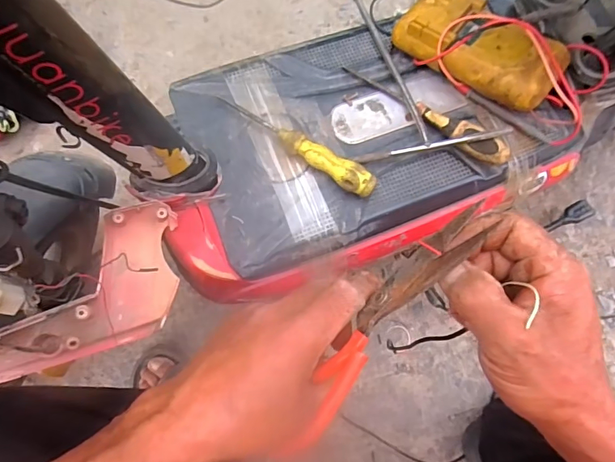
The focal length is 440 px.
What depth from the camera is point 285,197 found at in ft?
1.584

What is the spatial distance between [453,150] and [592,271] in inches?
22.13

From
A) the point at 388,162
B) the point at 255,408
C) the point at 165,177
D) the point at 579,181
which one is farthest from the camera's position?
the point at 579,181

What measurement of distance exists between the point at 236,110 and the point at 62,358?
322mm

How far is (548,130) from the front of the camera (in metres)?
0.535

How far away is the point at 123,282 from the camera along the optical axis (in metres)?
0.452

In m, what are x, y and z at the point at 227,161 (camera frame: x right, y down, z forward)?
(-0.090, -0.078, 0.493)

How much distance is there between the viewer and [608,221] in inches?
35.00

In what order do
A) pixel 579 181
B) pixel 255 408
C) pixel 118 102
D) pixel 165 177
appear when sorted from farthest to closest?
1. pixel 579 181
2. pixel 165 177
3. pixel 118 102
4. pixel 255 408

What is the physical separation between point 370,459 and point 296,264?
442 mm

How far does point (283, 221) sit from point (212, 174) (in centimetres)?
9.1

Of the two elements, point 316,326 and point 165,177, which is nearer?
point 316,326

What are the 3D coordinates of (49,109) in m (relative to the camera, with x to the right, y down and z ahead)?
(-0.175, -0.082, 0.294)

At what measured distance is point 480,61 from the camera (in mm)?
485

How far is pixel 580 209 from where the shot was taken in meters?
0.798

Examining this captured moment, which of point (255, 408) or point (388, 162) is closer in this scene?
point (255, 408)

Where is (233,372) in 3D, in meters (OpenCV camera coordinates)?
(-0.043, 0.081, 0.253)

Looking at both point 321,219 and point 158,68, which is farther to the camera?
point 158,68

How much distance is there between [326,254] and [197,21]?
77.2 cm

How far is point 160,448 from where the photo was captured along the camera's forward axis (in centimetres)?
23.7

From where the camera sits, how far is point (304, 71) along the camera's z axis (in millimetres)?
528

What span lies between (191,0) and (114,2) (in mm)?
172

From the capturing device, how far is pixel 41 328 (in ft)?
1.363
